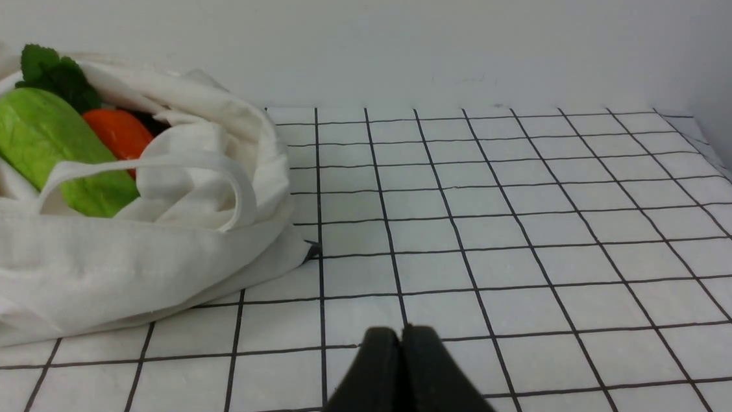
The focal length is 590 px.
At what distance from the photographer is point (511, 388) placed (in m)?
0.30

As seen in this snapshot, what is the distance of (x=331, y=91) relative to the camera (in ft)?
1.85

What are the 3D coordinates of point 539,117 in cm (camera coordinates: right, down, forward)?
(16.7, -8.5, 56.6)

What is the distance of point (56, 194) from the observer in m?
0.28

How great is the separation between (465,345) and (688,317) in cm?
13.7

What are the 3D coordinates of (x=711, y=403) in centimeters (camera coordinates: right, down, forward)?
(17.5, 10.0, 29.3)

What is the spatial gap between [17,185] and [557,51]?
451 millimetres

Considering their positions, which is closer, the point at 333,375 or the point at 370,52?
the point at 333,375

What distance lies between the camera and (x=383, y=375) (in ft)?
0.30

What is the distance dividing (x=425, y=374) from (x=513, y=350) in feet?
0.80

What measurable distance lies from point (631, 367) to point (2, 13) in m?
0.55

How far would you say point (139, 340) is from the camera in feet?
1.05

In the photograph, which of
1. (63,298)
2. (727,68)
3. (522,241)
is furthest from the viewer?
(727,68)

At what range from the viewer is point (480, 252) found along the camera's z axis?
39.2 cm

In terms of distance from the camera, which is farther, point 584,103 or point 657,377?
point 584,103

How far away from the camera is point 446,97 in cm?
57.4

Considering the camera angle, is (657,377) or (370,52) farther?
(370,52)

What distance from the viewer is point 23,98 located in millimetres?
309

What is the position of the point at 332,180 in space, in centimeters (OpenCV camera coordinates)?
(-2.6, -2.0, 46.5)

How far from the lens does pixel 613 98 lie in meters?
0.58

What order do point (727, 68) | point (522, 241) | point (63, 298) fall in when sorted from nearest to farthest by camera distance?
point (63, 298) < point (522, 241) < point (727, 68)

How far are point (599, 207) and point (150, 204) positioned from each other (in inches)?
12.38

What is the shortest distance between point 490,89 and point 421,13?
4.02 inches
